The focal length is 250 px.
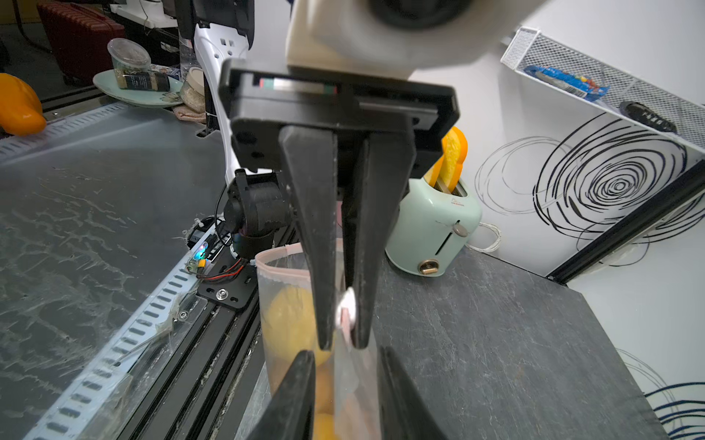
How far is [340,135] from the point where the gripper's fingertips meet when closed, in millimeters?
81

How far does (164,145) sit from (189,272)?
0.326 metres

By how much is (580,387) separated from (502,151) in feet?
1.456

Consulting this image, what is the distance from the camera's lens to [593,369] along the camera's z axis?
48.0cm

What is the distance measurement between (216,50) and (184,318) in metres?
0.322

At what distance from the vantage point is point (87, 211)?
37.4cm

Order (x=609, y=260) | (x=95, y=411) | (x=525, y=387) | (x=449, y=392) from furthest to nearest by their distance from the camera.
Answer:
(x=609, y=260), (x=525, y=387), (x=449, y=392), (x=95, y=411)

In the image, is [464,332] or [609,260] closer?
[464,332]

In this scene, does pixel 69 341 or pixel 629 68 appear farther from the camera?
pixel 629 68

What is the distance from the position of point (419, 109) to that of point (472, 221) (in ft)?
1.167

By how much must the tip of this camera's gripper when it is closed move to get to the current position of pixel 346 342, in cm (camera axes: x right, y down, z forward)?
(0.0, -0.4, 0.5)

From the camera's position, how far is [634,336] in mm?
526

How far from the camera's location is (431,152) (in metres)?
0.122

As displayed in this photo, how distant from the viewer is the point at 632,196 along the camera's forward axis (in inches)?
21.63

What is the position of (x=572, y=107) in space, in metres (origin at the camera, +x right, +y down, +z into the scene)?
(0.443, -0.203, 0.479)

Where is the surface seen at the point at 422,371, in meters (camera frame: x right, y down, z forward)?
(0.115, 0.215, 0.370)

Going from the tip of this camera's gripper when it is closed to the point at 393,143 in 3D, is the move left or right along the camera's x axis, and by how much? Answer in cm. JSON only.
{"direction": "right", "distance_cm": 1.8}

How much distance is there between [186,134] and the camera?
57.7 centimetres

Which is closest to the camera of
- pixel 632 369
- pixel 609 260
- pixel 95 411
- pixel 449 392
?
pixel 95 411

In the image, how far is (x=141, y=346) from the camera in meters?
0.286

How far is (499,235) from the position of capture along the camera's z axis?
2.023 ft

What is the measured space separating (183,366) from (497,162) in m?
0.669

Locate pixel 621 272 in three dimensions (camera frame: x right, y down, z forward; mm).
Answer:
(662, 122, 590)

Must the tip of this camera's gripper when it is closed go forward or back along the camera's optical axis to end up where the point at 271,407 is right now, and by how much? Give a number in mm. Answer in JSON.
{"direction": "back", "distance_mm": 29}

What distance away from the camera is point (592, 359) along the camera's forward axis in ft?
1.630

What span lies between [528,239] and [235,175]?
0.726 meters

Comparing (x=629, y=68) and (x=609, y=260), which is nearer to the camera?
(x=629, y=68)
